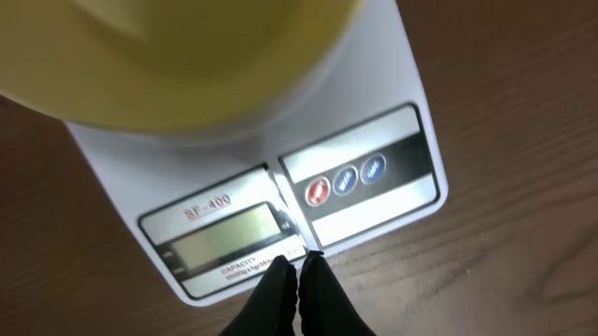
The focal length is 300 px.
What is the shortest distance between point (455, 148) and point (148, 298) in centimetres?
19.4

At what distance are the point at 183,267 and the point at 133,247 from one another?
0.124ft

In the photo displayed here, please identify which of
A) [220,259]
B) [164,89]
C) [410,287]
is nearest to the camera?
[164,89]

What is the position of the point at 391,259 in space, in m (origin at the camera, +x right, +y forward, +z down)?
(0.053, 0.179, 0.054)

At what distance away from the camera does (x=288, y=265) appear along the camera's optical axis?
86 mm

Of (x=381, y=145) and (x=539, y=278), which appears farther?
(x=539, y=278)

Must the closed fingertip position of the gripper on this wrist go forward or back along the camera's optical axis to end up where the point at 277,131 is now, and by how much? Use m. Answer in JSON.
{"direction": "forward", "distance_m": 0.041}

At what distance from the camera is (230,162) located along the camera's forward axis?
13.8 cm

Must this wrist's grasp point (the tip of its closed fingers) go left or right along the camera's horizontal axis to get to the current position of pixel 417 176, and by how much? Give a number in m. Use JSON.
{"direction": "right", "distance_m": 0.058}

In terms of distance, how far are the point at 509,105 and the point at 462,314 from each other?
0.129 meters

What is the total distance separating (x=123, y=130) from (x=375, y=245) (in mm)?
145

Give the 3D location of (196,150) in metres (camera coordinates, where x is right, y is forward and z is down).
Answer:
(-0.047, 0.135, -0.008)

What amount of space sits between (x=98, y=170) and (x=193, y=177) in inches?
1.66

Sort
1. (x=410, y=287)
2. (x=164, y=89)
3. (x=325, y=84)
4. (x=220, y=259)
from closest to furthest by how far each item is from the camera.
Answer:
(x=164, y=89) < (x=325, y=84) < (x=220, y=259) < (x=410, y=287)

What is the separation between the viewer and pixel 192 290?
0.517ft

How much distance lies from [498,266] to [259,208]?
151mm

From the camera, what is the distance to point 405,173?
0.149 meters

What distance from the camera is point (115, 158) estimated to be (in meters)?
0.134

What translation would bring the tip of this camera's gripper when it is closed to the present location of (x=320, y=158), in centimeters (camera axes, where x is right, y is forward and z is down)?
(1.0, 4.7, -3.8)

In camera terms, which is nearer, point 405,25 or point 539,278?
point 405,25

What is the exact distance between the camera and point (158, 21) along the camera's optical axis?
108mm

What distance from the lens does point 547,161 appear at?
17.2cm

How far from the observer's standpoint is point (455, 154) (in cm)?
16.7

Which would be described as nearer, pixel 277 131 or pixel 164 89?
pixel 164 89

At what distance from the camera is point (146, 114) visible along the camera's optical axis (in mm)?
79

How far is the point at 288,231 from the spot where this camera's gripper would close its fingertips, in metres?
0.057

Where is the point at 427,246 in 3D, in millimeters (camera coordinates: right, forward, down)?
(74, 179, 47)
